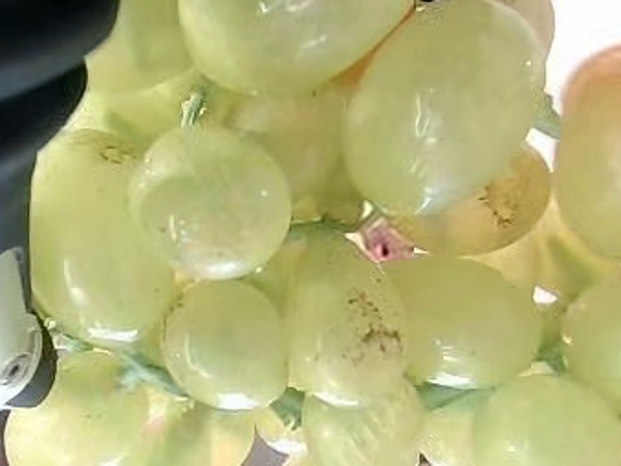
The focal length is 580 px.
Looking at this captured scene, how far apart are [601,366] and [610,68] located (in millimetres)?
49

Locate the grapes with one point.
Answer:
[332, 266]

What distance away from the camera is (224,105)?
0.093 m

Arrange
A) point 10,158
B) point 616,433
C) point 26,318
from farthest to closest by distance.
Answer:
point 616,433 > point 26,318 > point 10,158

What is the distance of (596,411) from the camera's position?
10.4cm

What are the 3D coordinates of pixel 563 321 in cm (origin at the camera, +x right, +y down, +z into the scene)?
(4.6, 1.6, 10.8)

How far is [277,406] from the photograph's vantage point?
0.363 ft

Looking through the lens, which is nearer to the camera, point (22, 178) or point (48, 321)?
point (22, 178)

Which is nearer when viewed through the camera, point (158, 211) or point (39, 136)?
point (39, 136)

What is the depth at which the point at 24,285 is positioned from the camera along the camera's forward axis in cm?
7.5

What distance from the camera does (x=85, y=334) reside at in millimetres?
95

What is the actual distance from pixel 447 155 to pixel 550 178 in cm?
2.9

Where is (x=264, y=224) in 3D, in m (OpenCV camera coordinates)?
(-0.007, -0.001, 0.088)

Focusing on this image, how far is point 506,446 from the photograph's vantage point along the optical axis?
0.337 ft

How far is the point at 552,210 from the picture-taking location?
106 millimetres

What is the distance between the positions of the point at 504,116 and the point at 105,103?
67 mm

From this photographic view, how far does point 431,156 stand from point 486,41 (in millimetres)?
17

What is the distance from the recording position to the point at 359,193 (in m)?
0.093
